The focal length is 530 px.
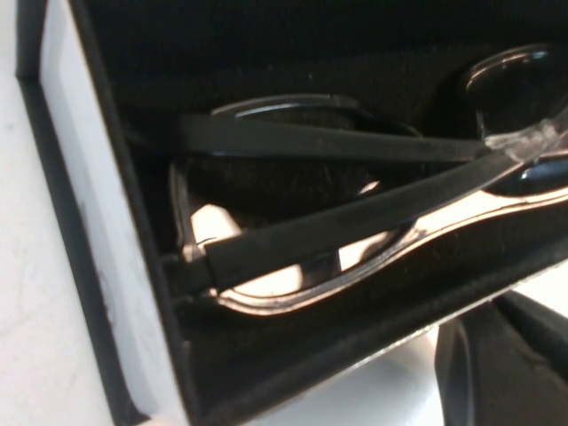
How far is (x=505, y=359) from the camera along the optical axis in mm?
84

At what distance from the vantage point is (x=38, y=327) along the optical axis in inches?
4.99

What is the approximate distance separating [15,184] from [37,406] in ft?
0.17

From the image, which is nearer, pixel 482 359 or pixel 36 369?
pixel 482 359

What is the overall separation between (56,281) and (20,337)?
0.01 metres

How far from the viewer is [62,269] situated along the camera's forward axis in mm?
131

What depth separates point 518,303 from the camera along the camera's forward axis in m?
0.10

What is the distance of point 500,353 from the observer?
86 mm

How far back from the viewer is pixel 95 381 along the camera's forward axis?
12.8cm

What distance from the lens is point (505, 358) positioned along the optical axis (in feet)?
0.28

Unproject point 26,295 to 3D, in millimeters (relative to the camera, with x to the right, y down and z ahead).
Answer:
(-60, 18, 127)

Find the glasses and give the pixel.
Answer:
[337,231]

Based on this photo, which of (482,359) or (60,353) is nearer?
(482,359)

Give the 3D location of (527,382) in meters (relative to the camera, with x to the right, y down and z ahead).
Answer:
(0.035, 0.023, 0.077)

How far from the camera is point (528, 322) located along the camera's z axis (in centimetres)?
9.6

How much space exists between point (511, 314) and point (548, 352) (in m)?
0.01

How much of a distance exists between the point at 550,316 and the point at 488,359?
22mm
